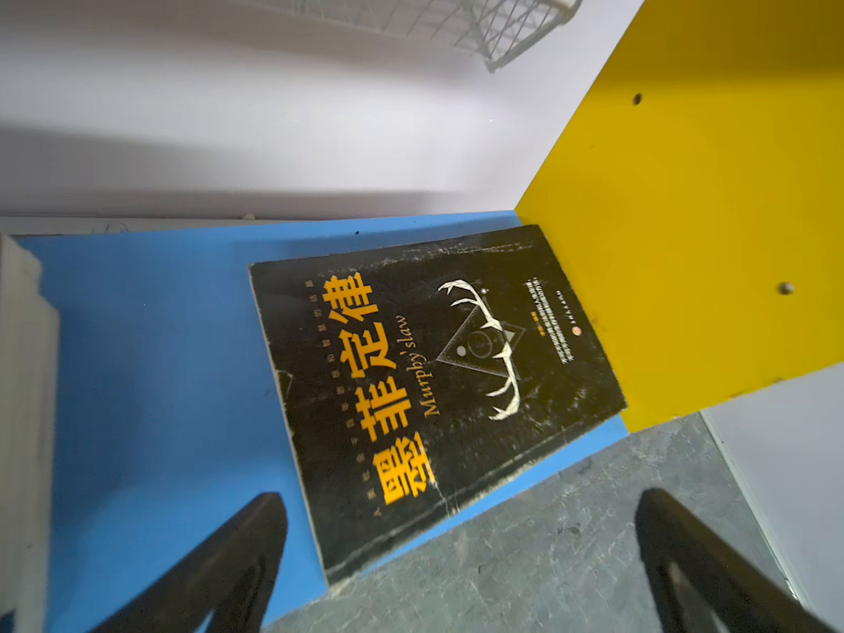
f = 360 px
How far to the left or right of where the gripper is pointing is the black book seen at (433, 383)?
left 0.9cm
how far is the black book seen at (433, 383) in front of gripper along the direction its pointing
approximately 10.3cm
